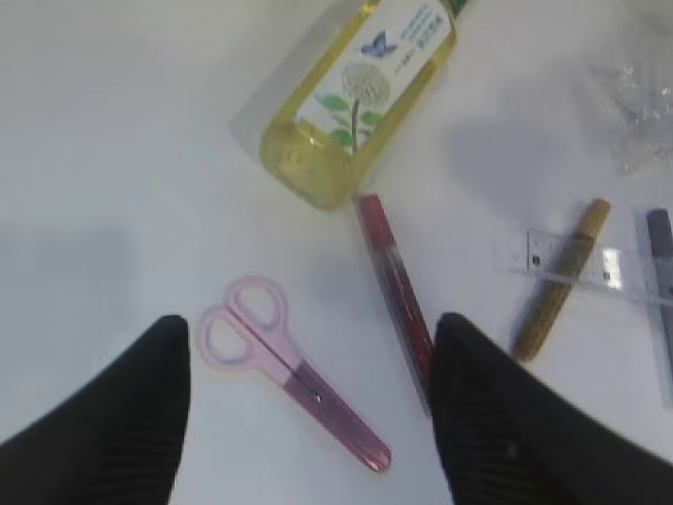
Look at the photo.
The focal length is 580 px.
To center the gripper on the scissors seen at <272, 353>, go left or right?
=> left
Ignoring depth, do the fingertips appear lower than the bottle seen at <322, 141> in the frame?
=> Yes.
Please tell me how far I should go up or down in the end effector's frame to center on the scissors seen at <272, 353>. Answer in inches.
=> Down by 4.6 in.
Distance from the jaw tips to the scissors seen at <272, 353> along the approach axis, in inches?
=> Approximately 6.5 in.
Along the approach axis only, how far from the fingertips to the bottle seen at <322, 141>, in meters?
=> Approx. 0.189 m.
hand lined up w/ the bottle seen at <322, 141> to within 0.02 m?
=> yes
